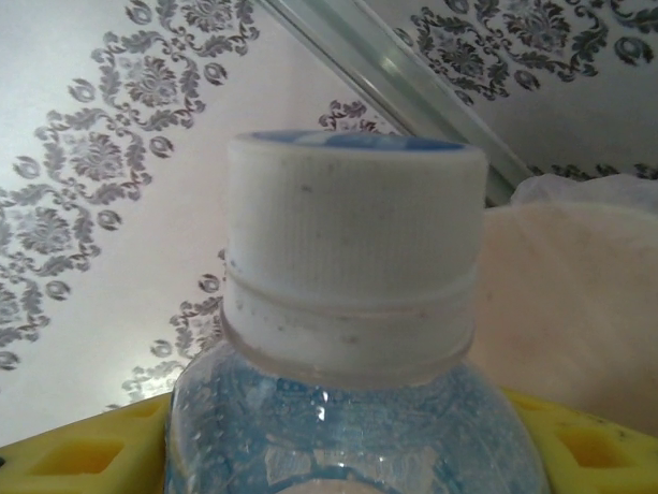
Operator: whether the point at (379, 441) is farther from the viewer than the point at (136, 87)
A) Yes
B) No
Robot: B
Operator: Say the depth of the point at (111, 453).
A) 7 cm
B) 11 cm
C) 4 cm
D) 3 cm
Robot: A
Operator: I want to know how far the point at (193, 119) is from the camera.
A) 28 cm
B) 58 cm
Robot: A
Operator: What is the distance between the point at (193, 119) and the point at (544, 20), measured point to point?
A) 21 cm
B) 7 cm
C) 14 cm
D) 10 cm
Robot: A
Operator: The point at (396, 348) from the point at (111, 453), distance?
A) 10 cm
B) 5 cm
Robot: B
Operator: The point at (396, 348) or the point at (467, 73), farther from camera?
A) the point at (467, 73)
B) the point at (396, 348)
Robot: A
